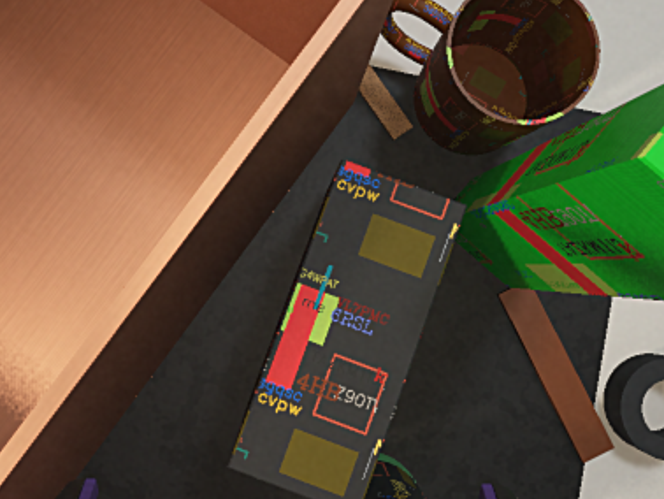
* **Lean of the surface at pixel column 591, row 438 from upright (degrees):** 90
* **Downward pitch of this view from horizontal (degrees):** 86
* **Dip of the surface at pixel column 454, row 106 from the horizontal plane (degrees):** 90
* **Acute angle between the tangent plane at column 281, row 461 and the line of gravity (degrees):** 90
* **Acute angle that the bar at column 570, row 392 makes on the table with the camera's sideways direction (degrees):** 64
